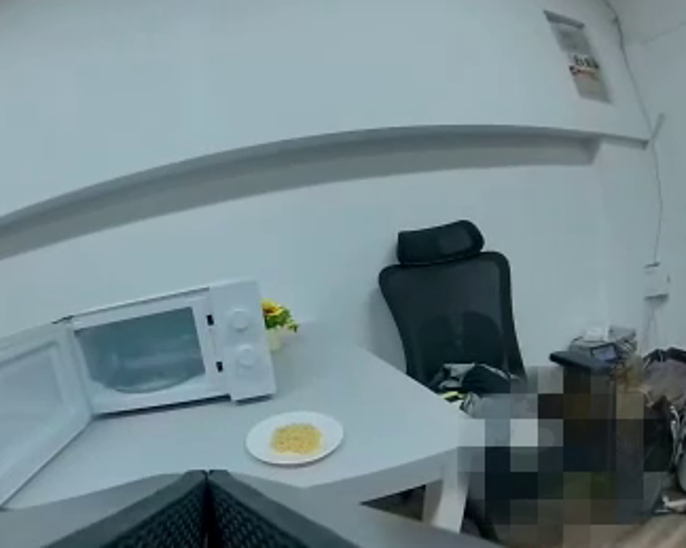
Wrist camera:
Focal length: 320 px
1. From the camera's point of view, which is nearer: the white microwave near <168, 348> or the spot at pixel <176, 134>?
The white microwave near <168, 348>
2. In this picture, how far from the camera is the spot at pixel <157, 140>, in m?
1.030 m
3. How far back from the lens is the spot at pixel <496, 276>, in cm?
135.6 cm
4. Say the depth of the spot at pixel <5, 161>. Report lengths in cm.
80.3 cm
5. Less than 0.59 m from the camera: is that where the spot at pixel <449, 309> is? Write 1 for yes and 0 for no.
0
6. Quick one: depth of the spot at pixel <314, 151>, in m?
1.377 m
